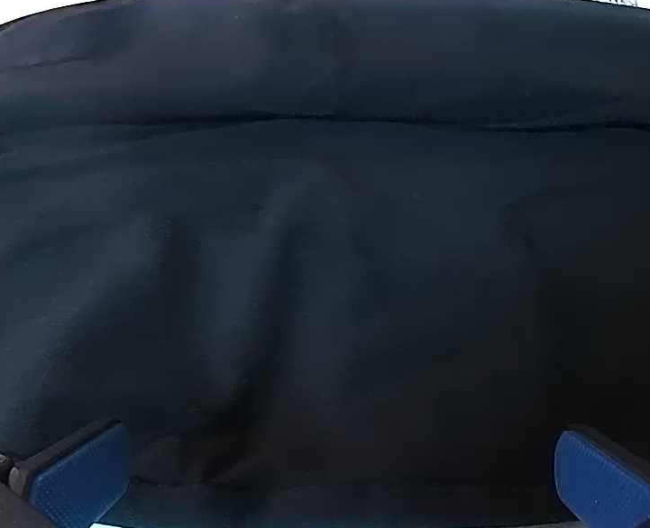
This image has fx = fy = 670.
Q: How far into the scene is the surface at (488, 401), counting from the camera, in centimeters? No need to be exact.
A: 19 cm
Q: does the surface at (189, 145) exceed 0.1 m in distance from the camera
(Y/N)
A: Y
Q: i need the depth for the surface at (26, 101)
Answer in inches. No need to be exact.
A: 12 in
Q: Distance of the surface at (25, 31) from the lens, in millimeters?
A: 366 mm
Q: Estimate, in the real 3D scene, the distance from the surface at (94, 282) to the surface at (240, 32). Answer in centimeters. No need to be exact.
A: 17 cm
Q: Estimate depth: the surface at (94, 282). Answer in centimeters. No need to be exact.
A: 22 cm
